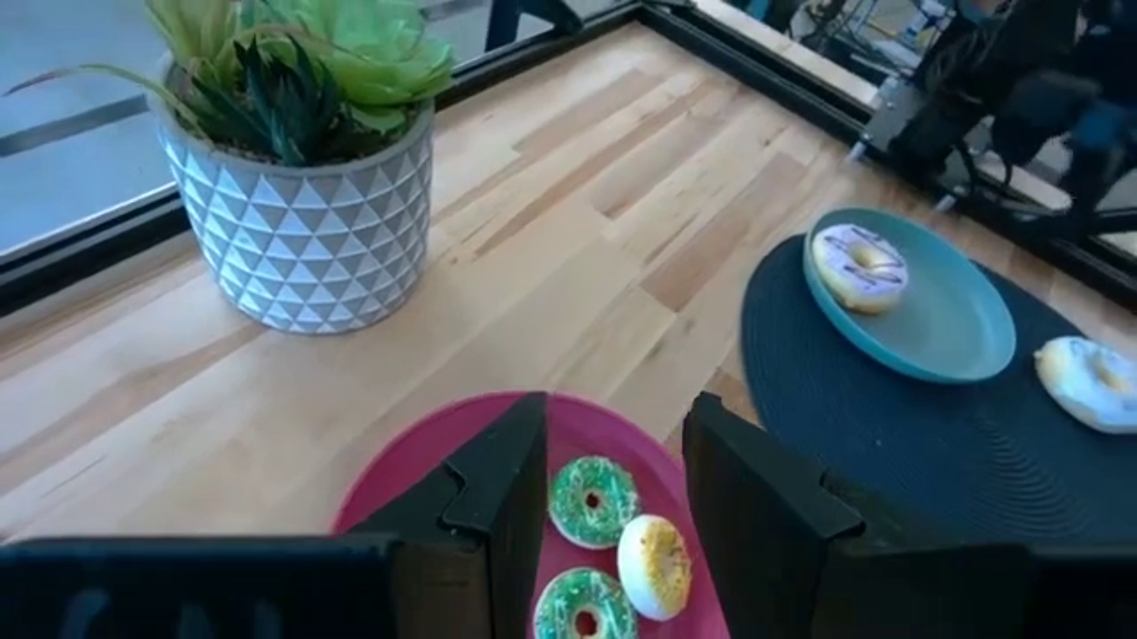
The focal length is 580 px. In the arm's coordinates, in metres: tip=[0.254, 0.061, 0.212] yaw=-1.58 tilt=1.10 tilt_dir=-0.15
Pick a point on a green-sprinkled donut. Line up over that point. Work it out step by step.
Green-sprinkled donut: at (594, 497)
Where the gripper would land: below the picture
Error right in the picture ≈ 0.054 m
Error up in the picture ≈ 0.081 m
Picture right, in the arm's axes = (cos(yaw), sin(yaw)) = (cos(-1.58), sin(-1.58)) = (-0.009, -1.000)
Picture up, in the arm's axes = (-sin(yaw), cos(yaw)) = (1.000, -0.009)
Move = error right × picture right + error up × picture up = 0.054 × (-0.009, -1.000) + 0.081 × (1.000, -0.009) = (0.081, -0.055) m
Goal = tip + move = (0.254, 0.061) + (0.081, -0.055) = (0.335, 0.006) m
Distance to move = √(0.081² + (-0.055)²) = 0.098 m
Lined up before the move (within 0.02 m)? 0.098 ≥ 0.02, so no
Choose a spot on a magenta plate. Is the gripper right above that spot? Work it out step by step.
Magenta plate: at (590, 432)
Where the gripper would land: below the picture
Error right in the picture ≈ 0.051 m
Error up in the picture ≈ 0.117 m
Picture right, in the arm's axes = (cos(yaw), sin(yaw)) = (cos(-1.58), sin(-1.58)) = (-0.009, -1.000)
Picture up, in the arm's axes = (-sin(yaw), cos(yaw)) = (1.000, -0.009)
Move = error right × picture right + error up × picture up = 0.051 × (-0.009, -1.000) + 0.117 × (1.000, -0.009) = (0.117, -0.052) m
Goal = tip + move = (0.254, 0.061) + (0.117, -0.052) = (0.371, 0.009) m
Distance to move = √(0.117² + (-0.052)²) = 0.128 m
Lined up (within 0.02 m)? 0.128 ≥ 0.02, so no
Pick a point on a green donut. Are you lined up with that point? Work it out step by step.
Green donut: at (581, 593)
Where the gripper would land: below the picture
Error right in the picture ≈ 0.046 m
Error up in the picture ≈ 0.029 m
Picture right, in the arm's axes = (cos(yaw), sin(yaw)) = (cos(-1.58), sin(-1.58)) = (-0.009, -1.000)
Picture up, in the arm's axes = (-sin(yaw), cos(yaw)) = (1.000, -0.009)
Move = error right × picture right + error up × picture up = 0.046 × (-0.009, -1.000) + 0.029 × (1.000, -0.009) = (0.029, -0.046) m
Goal = tip + move = (0.254, 0.061) + (0.029, -0.046) = (0.283, 0.015) m
Distance to move = √(0.029² + (-0.046)²) = 0.054 m
Lined up (within 0.02 m)? 0.054 ≥ 0.02, so no
